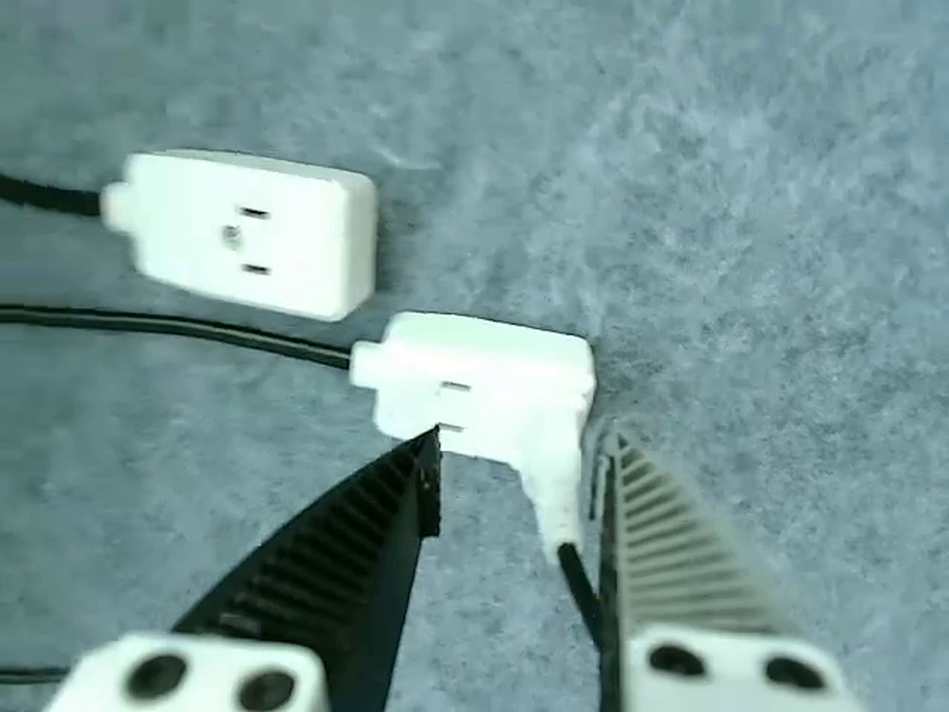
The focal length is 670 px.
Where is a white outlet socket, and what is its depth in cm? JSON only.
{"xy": [245, 236], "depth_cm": 13.5}
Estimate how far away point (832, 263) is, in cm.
15.5
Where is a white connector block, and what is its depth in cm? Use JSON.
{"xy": [475, 383], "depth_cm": 15.0}
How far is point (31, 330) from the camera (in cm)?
17.2
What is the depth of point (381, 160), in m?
0.149
